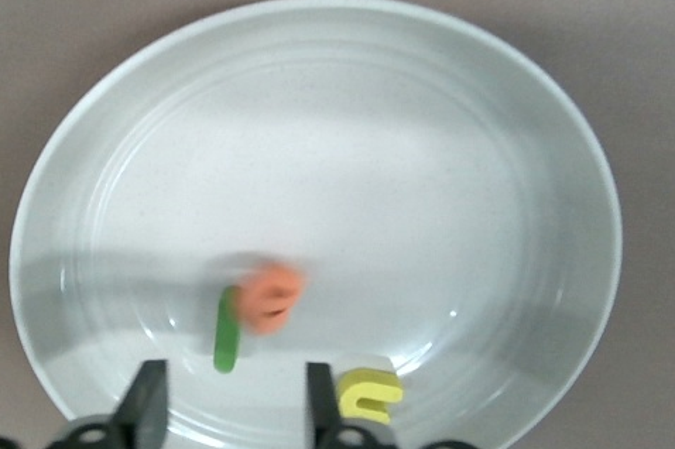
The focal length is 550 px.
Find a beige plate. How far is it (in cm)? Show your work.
Position in the image: (497, 137)
Opposite edges: (19, 332), (605, 161)
Size in pixels = √((605 − 19)² + (332 − 161)²) = 610 px
Real size ≈ 19.1 cm
Distance from the camera = focal length × real size / size in pixels = 550 × 19.1 / 610 = 17.2 cm
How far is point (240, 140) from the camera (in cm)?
17.7
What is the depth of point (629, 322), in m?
0.220
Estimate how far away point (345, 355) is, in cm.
21.5
